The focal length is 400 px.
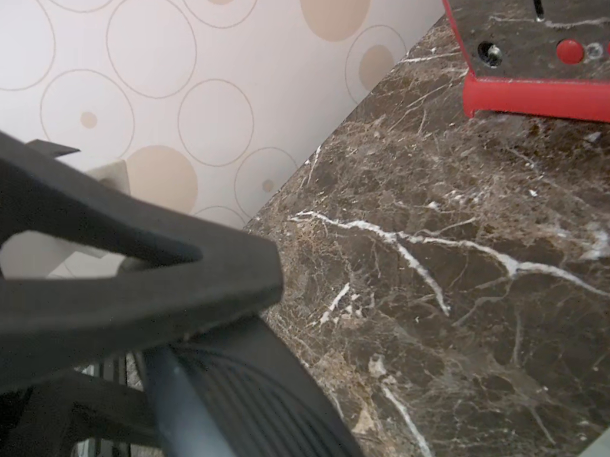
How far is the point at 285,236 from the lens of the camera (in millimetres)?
438

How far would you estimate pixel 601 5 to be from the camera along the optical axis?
228 millimetres

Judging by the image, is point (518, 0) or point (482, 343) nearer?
point (482, 343)

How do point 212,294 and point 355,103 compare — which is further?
point 355,103

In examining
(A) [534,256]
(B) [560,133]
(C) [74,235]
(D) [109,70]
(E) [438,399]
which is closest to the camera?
(C) [74,235]

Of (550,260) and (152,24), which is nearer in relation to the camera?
(550,260)

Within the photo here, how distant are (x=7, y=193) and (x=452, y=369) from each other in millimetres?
232

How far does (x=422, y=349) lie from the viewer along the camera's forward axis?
0.25 meters

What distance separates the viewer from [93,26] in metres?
0.44

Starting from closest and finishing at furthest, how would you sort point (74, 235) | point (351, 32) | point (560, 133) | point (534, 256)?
point (74, 235) < point (534, 256) < point (560, 133) < point (351, 32)

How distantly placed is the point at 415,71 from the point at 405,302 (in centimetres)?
30.7

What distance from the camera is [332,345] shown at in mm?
298

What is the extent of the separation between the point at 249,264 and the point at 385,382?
208 millimetres

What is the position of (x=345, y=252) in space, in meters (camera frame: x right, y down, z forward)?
(0.034, 0.021, 0.361)

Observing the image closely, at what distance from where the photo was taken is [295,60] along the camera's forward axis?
0.56 m

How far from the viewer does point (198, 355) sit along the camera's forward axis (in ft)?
0.21

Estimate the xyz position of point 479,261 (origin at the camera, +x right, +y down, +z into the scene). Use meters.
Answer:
(0.114, 0.022, 0.274)

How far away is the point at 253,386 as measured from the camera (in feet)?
0.21

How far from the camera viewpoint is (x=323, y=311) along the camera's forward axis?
1.071ft

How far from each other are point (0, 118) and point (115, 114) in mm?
124

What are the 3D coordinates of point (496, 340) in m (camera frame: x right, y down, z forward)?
(0.107, 0.061, 0.232)

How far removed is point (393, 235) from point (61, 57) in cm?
40.7

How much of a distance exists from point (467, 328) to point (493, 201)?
98mm
